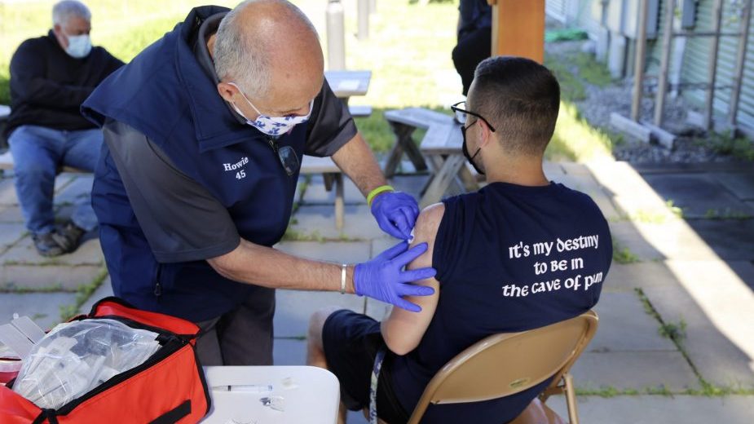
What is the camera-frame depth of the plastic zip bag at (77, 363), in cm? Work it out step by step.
Edge pixels: (22, 397), (148, 330)
Real span parallel to the image plane ≈ 25.9 cm
Apparent span = √((148 − 22)² + (397 − 330)²) = 143 px
Focal length ≈ 780 px
Depth = focal length × real span ÷ apparent span = 780 × 25.9 ÷ 143 = 141.3 cm
